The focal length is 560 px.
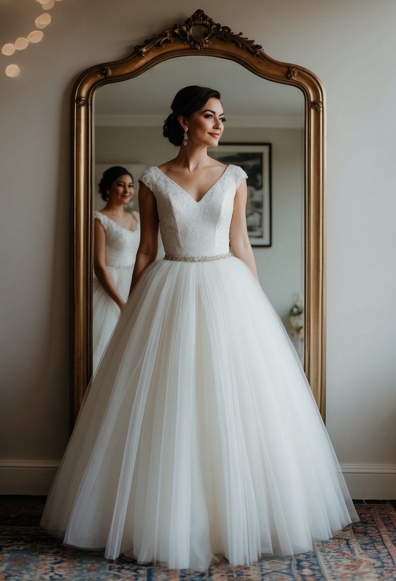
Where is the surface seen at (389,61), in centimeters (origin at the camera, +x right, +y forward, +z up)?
(88, 257, 106)

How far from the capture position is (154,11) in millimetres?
2574

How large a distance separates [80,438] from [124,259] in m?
0.84

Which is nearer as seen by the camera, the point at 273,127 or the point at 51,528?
the point at 51,528

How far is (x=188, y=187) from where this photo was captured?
7.72ft

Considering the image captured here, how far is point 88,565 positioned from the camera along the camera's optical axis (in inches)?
77.5

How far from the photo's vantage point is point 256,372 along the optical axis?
207 cm

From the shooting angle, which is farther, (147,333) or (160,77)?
(160,77)

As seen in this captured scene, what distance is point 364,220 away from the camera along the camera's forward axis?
8.57ft

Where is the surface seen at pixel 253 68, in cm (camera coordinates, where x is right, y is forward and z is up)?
(25, 255, 102)

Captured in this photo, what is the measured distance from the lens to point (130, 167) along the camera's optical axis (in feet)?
8.46

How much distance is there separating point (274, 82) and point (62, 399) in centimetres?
179

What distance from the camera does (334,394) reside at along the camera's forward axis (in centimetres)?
264

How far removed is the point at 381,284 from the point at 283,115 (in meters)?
0.91

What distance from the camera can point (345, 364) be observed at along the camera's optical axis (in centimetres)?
264

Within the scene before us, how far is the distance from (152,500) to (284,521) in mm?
472

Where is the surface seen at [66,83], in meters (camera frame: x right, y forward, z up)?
(-0.61, 2.60, 0.96)

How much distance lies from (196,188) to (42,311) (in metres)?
0.96

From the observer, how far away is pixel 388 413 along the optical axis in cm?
265

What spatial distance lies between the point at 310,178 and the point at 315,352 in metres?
0.81
